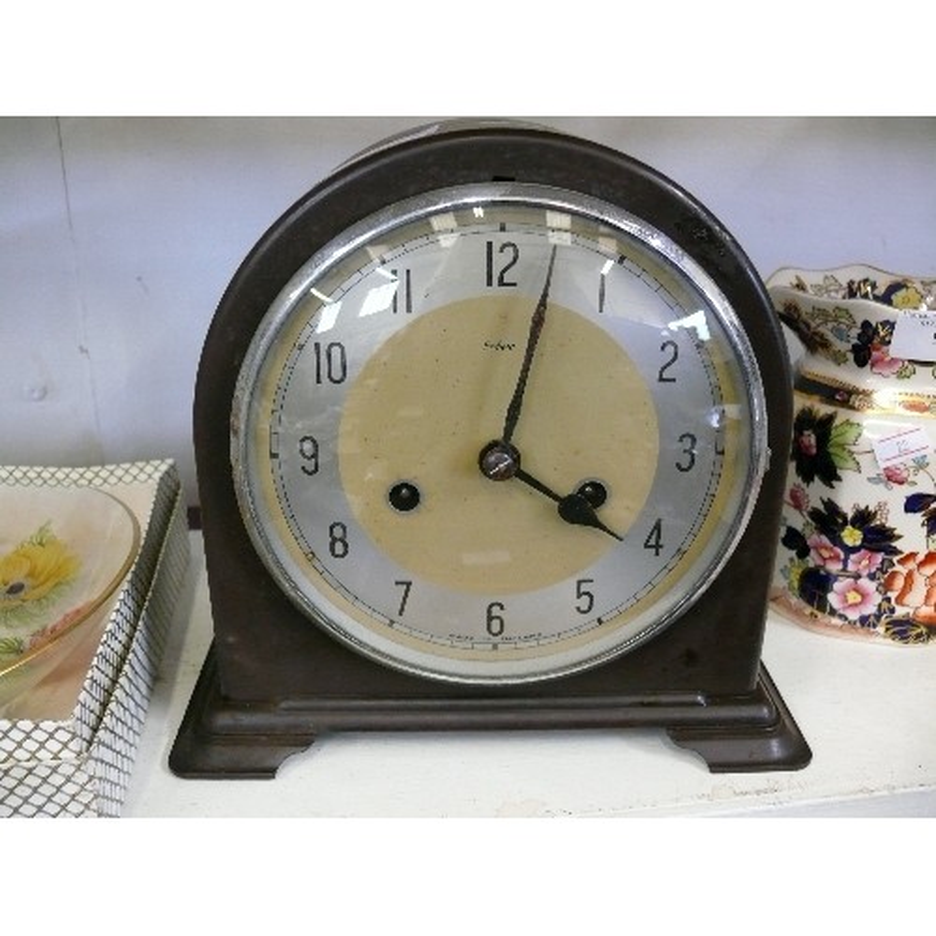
**Question:** Is the clock base at x=304, y=721 less than 240 millimetres away from where the picture was taken? Reply YES or NO.
**Answer:** NO

**Question:** How far is the minute hand at x=528, y=356 from me, looking through this camera (mm)?
**Answer:** 534

**Question:** Depth to the cream colored dial center at x=467, y=412, please. [mm]
**Answer:** 539

**Question:** Could you estimate how far the brown bakelite clock case at x=491, y=459 is from the camera (mm)?
**Answer:** 535

**Question:** What depth does the camera see the white paper tag at x=901, y=446 at (mm)?
**Answer:** 617

**Question:** Between the brown bakelite clock case at x=491, y=459 and the minute hand at x=528, y=356, what's the distance (mm)?
**Answer:** 36

**Question:** What depth does the camera see the spot at pixel x=351, y=618 at (mm)?
**Answer:** 564

**Question:** Estimate the distance from the camera to the spot at pixel x=725, y=560. [mm]
**Answer:** 557

